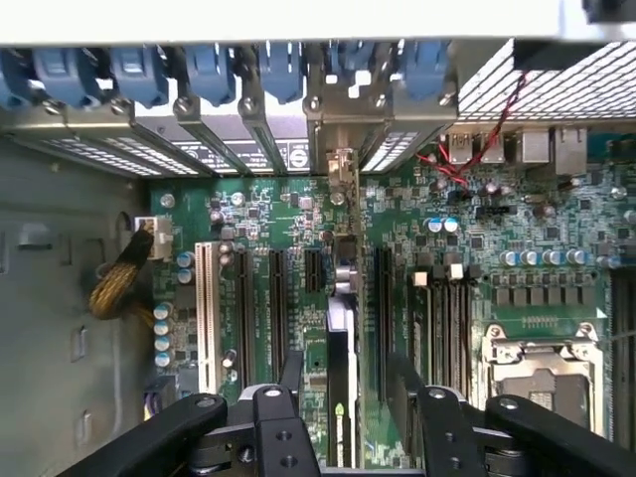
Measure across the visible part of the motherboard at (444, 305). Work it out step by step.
True span ≈ 27.0 cm
Endpoints: (156, 337), (610, 288)
Span in pixels = √((610 − 156)² + (337 − 288)²) = 457 px
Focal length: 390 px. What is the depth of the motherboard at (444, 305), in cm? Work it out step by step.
Depth = focal length × true span ÷ span in pixels = 390 × 27.0 ÷ 457 = 23.0 cm
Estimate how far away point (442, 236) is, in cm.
23.1
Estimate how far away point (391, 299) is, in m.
0.230
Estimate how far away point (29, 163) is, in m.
0.142
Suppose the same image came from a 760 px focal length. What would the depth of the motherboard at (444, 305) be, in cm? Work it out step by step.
Depth = focal length × true span ÷ span in pixels = 760 × 27.0 ÷ 457 = 44.9 cm
